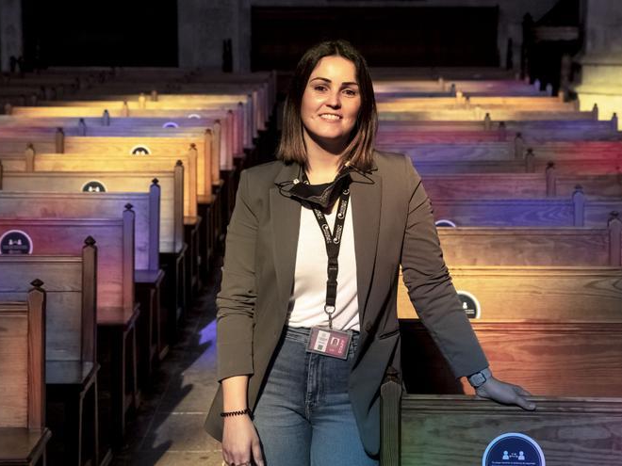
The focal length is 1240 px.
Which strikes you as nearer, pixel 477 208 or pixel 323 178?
pixel 323 178

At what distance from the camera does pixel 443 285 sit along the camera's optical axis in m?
2.80

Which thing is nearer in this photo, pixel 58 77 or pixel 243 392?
pixel 243 392

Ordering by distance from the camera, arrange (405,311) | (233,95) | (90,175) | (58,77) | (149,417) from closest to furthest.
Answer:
(405,311), (149,417), (90,175), (233,95), (58,77)

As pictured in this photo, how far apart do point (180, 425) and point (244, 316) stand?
2.85 metres

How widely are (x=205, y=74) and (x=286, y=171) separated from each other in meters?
15.1

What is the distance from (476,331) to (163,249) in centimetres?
349

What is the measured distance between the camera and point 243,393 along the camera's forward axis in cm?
268

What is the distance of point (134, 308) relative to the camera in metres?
5.55

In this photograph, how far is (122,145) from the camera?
26.8 ft

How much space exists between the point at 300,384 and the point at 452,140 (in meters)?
6.13

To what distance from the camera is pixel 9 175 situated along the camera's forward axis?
22.3ft

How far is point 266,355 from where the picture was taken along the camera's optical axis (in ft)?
8.78

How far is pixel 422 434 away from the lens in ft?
8.61

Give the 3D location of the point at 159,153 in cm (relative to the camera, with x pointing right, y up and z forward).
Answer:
(-97, 51, 799)

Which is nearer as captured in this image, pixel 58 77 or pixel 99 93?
pixel 99 93

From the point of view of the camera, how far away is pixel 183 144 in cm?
809

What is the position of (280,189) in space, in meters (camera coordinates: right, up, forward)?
(-0.07, 0.10, 2.76)

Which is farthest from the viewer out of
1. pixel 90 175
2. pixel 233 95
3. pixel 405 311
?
pixel 233 95

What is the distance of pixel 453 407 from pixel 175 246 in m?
4.45

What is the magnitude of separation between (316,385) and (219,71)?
19.7 metres

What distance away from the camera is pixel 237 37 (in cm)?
2264

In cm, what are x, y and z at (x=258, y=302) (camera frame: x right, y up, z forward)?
(-12, -15, 275)
